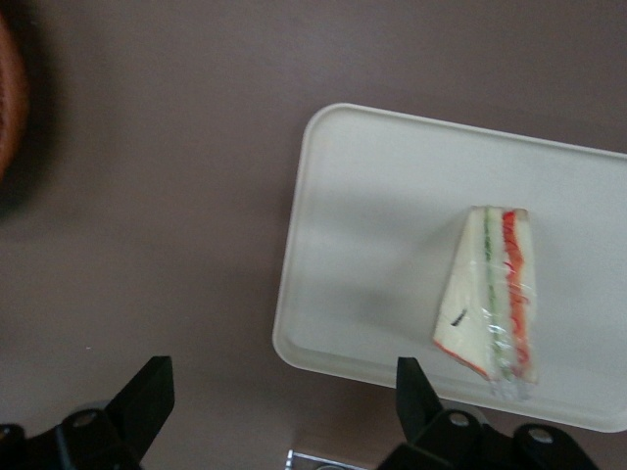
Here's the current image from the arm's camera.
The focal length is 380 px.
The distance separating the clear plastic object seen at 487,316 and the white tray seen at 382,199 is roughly 13.2 cm.
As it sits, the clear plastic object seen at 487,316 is 9.4 cm tall.
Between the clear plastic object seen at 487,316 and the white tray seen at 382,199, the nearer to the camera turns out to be the clear plastic object.
